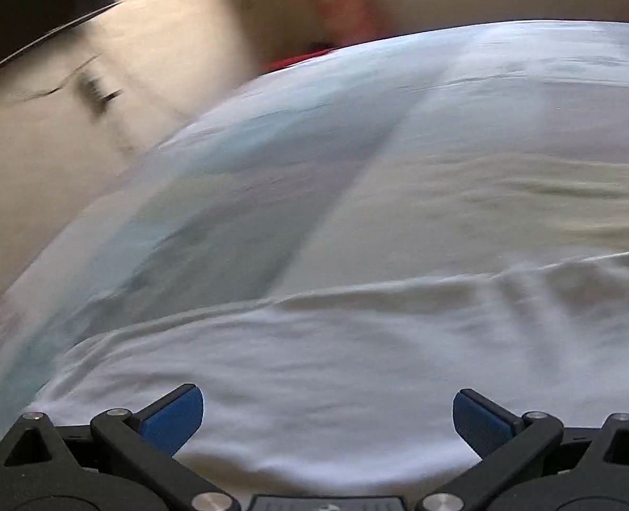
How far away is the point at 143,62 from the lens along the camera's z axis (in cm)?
156.4

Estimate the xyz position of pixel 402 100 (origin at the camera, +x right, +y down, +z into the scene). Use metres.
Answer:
(0.127, -0.230, 0.534)

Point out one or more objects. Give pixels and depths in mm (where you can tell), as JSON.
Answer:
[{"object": "patchwork bedsheet", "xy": [447, 149], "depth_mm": 369}, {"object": "white garment", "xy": [395, 348], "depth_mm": 216}, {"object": "wall-mounted dark screen", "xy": [32, 2]}]

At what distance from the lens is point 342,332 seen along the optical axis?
9.54 inches

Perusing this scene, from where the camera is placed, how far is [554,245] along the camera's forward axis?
22.1 centimetres

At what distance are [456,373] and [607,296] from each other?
0.332ft

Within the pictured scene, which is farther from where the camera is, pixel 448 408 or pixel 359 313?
pixel 359 313

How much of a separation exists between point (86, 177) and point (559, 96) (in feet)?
5.342

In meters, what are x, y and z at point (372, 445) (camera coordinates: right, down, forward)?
(0.028, 0.092, 0.174)

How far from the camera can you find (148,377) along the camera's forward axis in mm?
287

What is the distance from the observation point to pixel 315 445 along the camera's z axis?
0.608 feet

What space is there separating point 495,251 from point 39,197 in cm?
160.8

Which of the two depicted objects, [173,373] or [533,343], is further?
[173,373]

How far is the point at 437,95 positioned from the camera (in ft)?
1.649

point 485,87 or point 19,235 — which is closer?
point 485,87

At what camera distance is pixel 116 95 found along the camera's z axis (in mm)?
1485

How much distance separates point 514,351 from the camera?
18.0 centimetres

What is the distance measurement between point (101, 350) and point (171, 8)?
6.379ft
